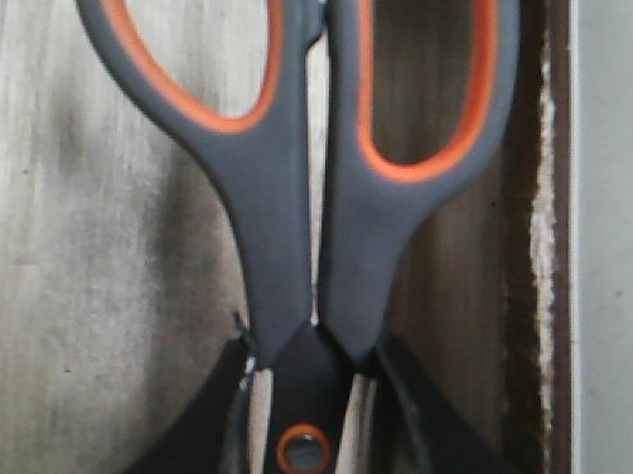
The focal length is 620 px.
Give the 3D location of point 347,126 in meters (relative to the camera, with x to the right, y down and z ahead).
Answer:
(0.006, -0.020, 0.110)

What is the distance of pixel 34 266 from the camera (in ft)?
0.522

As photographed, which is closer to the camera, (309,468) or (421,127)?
(309,468)

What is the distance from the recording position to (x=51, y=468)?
161 millimetres

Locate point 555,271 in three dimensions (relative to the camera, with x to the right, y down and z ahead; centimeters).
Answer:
(5.7, 0.8, 15.0)

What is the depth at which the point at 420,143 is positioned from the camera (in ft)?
0.794

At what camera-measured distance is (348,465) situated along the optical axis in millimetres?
216

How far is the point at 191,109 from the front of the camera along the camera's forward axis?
110 millimetres

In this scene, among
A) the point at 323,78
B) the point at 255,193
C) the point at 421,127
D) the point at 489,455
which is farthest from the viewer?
the point at 421,127

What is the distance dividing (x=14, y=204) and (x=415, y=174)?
104 mm

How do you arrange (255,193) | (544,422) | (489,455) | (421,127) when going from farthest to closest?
(421,127) > (544,422) > (255,193) > (489,455)

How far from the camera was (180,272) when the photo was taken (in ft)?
0.594

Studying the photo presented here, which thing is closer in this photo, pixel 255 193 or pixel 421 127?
pixel 255 193

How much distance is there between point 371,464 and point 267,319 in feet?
0.107

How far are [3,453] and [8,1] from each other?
113mm

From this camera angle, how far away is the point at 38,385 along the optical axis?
0.524ft

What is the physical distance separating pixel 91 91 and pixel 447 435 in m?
0.133

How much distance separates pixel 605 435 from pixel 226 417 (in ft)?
0.322

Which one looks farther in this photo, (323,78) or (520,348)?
(323,78)

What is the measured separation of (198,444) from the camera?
8.0 cm

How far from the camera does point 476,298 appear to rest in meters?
0.259

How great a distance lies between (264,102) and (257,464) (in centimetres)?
6.4

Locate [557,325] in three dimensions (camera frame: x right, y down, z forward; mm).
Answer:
(57, 21, 149)
